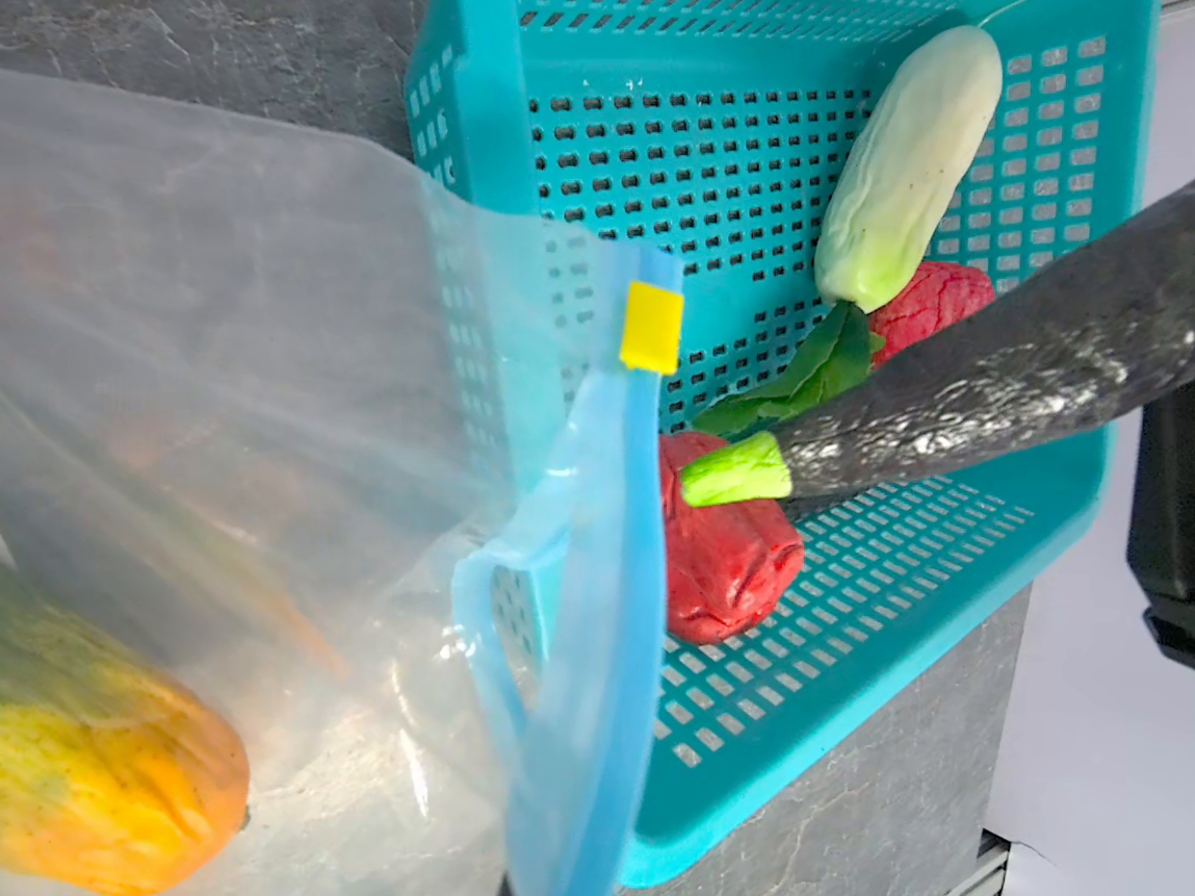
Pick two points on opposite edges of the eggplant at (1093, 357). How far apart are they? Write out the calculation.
Physical size ~ 3.3 cm
Endpoints: (1042, 270), (1126, 413)
Size in pixels = sqrt((1126 - 1042)**2 + (413 - 270)**2) = 166 px
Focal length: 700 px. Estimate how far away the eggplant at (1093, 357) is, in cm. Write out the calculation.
Distance = focal length * physical size / size in pixels = 700 * 3.3 / 166 = 13.9 cm
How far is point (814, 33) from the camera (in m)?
0.305
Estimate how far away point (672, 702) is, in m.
0.248
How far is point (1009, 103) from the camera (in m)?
0.339
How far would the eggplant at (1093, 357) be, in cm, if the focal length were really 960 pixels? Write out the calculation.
Distance = focal length * physical size / size in pixels = 960 * 3.3 / 166 = 19.1 cm
